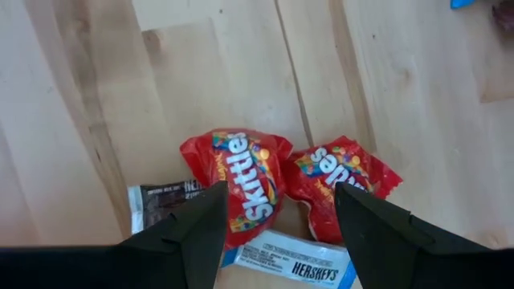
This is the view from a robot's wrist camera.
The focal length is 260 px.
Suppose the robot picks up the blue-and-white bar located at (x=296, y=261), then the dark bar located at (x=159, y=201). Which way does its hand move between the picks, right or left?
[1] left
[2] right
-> [1] left
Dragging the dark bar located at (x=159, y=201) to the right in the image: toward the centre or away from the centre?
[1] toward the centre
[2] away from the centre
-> [1] toward the centre
